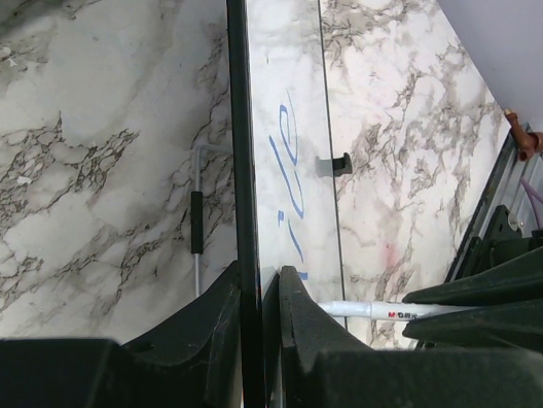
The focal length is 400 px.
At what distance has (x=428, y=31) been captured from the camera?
0.627 metres

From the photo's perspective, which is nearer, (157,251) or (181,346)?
(181,346)

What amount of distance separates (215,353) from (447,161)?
58.0 cm

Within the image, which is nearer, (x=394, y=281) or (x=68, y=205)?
(x=68, y=205)

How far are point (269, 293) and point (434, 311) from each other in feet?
0.405

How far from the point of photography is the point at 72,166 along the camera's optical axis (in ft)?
0.981

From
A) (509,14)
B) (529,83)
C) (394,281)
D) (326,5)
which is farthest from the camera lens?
(529,83)

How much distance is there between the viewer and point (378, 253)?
0.462 meters

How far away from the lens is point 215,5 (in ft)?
1.327

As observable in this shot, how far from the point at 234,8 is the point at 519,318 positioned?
0.178m

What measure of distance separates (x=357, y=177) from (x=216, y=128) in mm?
181

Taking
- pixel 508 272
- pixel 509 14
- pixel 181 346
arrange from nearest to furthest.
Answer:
1. pixel 181 346
2. pixel 508 272
3. pixel 509 14

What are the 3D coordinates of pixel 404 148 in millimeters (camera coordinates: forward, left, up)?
(530, -175, 72)

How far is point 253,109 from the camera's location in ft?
0.423

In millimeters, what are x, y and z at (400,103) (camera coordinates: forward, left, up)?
(546, -174, 135)

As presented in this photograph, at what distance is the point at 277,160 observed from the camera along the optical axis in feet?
0.519

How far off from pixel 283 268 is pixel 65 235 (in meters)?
0.211

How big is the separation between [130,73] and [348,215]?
0.259 metres

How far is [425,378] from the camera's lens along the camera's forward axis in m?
0.032

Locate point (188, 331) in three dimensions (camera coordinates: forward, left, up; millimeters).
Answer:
(84, 18, -27)

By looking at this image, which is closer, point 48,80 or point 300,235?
point 300,235

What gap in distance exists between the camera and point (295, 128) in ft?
0.695

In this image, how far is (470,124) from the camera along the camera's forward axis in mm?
641
